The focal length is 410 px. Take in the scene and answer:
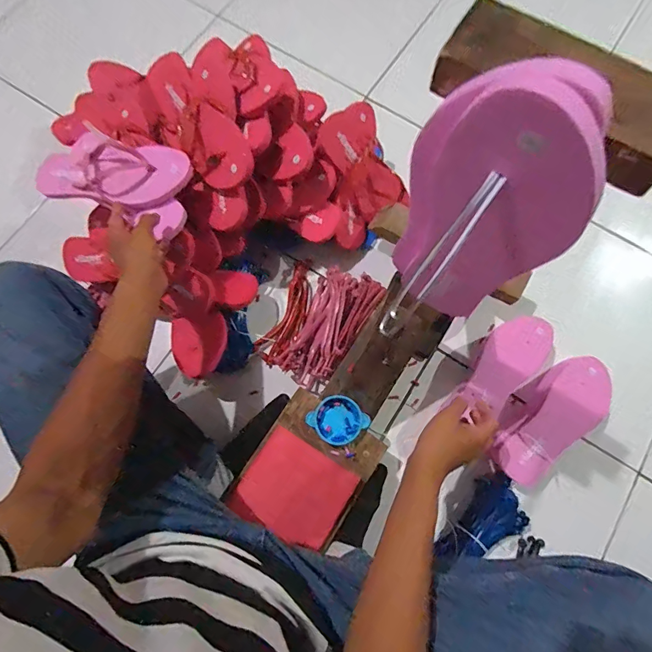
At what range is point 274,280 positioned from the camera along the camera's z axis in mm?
766

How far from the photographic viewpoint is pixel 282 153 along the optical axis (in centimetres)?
63.2

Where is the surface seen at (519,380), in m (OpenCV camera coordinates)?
(0.323, 0.090, 0.682)

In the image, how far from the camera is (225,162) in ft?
1.95

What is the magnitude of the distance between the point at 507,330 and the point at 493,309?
0.09 m

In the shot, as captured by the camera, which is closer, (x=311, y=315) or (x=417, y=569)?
(x=417, y=569)

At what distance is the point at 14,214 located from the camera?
0.84 meters

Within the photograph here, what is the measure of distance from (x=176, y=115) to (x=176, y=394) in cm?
45.0

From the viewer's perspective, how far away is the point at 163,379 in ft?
2.35

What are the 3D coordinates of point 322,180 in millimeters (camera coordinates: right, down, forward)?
(-5, -242, 680)

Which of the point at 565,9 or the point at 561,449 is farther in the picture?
the point at 565,9

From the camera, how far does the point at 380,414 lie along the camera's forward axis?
0.71 m

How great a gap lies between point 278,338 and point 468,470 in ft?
1.30

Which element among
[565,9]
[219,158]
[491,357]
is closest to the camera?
[219,158]

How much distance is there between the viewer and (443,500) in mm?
682

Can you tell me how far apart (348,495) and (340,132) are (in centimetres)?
57.2

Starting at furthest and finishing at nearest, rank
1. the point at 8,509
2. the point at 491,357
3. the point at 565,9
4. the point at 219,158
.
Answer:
the point at 565,9
the point at 491,357
the point at 219,158
the point at 8,509

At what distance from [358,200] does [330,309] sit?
0.20 metres

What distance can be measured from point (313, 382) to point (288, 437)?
0.373ft

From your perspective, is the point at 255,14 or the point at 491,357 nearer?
the point at 491,357

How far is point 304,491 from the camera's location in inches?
23.34

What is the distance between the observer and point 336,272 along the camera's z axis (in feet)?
2.42

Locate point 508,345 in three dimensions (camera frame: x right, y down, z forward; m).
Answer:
(0.307, 0.033, 0.685)
